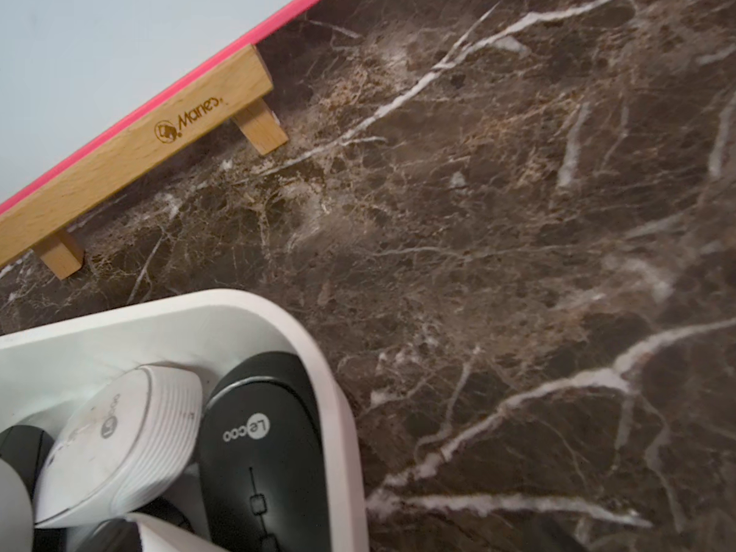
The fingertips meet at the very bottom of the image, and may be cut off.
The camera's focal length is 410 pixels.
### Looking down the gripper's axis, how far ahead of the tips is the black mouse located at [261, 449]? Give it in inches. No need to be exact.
Close to 2in.

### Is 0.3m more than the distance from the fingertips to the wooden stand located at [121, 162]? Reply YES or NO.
YES

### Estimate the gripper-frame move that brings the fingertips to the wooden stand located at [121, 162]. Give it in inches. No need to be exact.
Shift 4in to the left, 2in up and 6in forward.

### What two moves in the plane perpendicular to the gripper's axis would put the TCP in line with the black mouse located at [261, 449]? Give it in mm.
The in-plane displacement from the gripper axis to the black mouse located at [261, 449] amounts to 24mm to the left and 24mm down.

